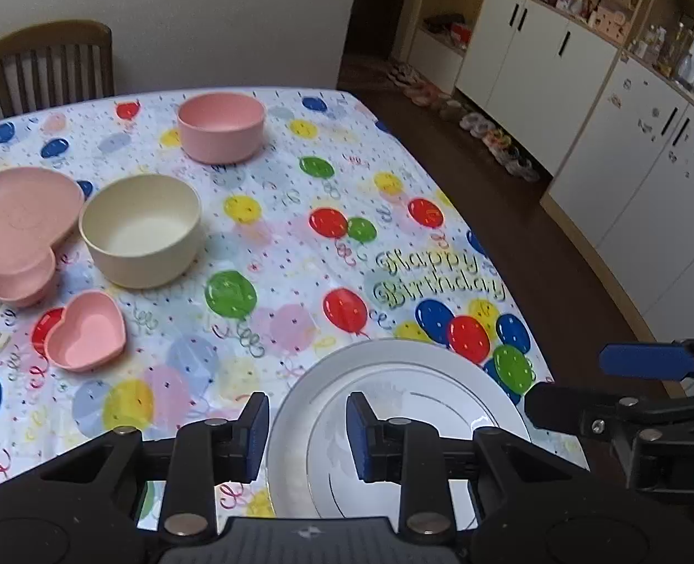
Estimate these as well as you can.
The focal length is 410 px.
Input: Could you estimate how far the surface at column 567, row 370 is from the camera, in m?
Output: 1.328 m
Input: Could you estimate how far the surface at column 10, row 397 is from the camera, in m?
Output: 0.236 m
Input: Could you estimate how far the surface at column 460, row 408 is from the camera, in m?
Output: 0.305 m
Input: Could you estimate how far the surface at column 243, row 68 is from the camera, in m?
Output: 1.177 m
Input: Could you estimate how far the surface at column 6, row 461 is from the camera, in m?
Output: 0.204 m
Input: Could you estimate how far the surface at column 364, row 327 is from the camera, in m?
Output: 0.358 m
